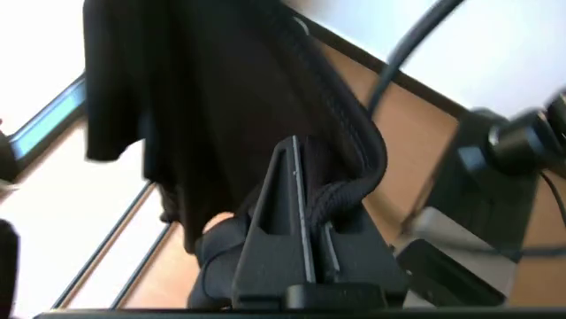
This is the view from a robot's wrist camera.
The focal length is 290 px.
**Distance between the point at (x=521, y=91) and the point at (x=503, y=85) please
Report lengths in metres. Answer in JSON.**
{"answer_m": 0.07}

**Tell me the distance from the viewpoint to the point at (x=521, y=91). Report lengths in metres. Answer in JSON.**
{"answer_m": 1.28}

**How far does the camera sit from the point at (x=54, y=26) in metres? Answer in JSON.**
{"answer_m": 1.03}

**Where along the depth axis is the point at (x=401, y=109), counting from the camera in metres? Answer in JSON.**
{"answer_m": 1.51}

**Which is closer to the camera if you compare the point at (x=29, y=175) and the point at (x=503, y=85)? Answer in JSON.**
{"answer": "point at (x=29, y=175)"}

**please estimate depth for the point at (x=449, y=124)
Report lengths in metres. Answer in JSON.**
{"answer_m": 1.51}

